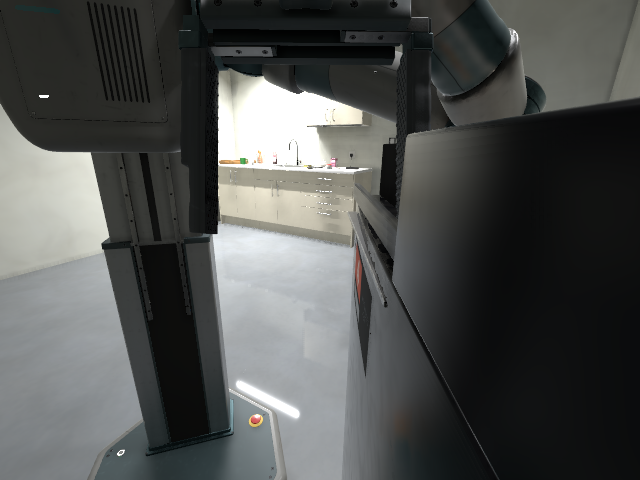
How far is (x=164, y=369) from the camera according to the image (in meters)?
0.805

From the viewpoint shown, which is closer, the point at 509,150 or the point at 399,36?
the point at 509,150

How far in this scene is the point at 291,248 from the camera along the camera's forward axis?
3436 millimetres

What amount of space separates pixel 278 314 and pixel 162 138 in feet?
5.735

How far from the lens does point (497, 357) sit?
62 mm

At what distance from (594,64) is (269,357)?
3589 millimetres

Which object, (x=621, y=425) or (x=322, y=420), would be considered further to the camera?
(x=322, y=420)

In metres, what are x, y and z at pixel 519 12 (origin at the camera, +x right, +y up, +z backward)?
(1.845, 2.104, -2.647)

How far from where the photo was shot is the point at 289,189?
368.8 centimetres

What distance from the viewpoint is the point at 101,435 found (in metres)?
1.193

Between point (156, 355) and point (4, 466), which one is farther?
point (4, 466)

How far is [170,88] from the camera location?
463 mm

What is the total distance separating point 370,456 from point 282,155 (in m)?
4.362

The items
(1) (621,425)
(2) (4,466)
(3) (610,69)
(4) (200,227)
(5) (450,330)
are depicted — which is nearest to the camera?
(1) (621,425)

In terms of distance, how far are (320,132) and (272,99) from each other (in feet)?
3.000

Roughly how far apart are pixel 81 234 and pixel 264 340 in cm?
257.2

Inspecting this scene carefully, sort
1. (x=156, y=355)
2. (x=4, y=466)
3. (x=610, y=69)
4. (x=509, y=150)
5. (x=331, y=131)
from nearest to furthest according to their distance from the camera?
(x=509, y=150)
(x=156, y=355)
(x=4, y=466)
(x=610, y=69)
(x=331, y=131)

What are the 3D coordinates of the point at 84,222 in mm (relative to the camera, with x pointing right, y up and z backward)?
(-2481, 184, -3016)

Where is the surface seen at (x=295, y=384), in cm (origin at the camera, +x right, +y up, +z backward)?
(-12.5, -73.9, -146.4)

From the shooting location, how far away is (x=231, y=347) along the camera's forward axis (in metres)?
1.727

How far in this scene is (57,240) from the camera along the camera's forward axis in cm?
284.2

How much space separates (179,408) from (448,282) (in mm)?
1023

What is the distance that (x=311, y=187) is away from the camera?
352.4cm
